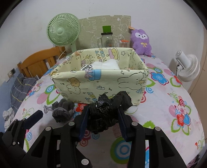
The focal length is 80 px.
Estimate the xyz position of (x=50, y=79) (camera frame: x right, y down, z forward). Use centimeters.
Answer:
(-24.9, -4.3, 31.8)

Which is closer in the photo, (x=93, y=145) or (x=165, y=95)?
(x=93, y=145)

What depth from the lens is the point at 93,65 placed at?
0.21 metres

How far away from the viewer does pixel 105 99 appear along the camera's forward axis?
0.360 feet

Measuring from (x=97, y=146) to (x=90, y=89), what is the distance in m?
0.11

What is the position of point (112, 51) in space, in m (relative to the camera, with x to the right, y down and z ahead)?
(0.032, -0.118, 0.233)

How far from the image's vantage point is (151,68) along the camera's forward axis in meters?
0.31

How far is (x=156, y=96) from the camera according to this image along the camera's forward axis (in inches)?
7.54

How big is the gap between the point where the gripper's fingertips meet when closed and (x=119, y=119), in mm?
40

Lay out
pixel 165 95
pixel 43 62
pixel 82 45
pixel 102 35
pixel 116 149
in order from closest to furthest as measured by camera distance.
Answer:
1. pixel 116 149
2. pixel 165 95
3. pixel 102 35
4. pixel 82 45
5. pixel 43 62

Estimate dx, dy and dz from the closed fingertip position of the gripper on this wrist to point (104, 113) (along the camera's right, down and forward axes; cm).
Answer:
(0.0, -0.2, -2.5)

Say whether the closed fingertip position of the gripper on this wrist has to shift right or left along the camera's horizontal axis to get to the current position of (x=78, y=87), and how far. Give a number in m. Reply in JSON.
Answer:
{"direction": "left", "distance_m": 0.050}

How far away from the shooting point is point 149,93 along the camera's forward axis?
20.1cm

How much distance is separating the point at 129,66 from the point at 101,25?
455mm

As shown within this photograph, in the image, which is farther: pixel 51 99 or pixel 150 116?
pixel 51 99

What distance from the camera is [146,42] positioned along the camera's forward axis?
0.39 meters

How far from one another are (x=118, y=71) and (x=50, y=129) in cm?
11.9

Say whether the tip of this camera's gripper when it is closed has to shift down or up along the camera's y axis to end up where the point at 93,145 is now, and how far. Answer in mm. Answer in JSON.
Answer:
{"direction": "down", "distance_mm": 71}

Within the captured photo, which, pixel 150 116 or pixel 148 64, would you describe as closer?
pixel 150 116

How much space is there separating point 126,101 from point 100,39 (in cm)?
56.8

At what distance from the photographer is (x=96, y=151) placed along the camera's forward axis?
0.11m

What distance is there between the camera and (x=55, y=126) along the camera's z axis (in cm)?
15.3

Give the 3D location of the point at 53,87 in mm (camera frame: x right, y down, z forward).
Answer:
(-194, -5, 270)

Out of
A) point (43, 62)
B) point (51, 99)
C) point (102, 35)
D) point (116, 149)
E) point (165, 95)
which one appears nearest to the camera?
point (116, 149)

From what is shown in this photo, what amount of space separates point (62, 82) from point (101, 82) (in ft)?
0.26

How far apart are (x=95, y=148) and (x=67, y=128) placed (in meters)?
0.09

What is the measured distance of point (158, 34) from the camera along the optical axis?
16.39 inches
